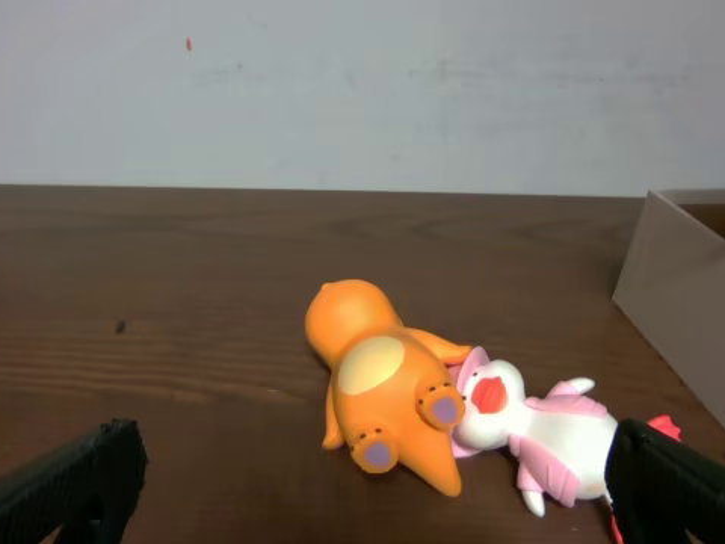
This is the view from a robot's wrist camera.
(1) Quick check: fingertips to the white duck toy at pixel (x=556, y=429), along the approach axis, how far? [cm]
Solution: About 12.4 cm, forward only.
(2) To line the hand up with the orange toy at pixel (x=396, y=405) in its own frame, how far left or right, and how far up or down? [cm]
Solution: The in-plane displacement from the gripper axis to the orange toy at pixel (x=396, y=405) amounts to 1.4 cm to the right and 9.5 cm down.
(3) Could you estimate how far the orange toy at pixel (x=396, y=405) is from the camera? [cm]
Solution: Estimated at 24.5 cm.
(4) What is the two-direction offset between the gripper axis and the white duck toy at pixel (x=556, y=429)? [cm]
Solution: It's 9.9 cm to the right and 11.5 cm down in the gripper's frame.
